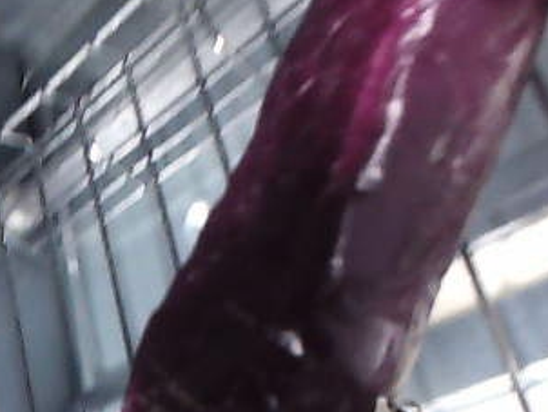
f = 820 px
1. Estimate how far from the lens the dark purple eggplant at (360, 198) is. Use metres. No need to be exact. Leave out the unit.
0.13
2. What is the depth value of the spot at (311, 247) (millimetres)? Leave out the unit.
133
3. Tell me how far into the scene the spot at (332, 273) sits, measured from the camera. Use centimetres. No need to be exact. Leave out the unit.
13
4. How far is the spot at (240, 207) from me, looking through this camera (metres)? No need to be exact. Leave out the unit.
0.14
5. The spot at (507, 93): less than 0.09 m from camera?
No
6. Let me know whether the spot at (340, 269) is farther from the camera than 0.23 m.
No
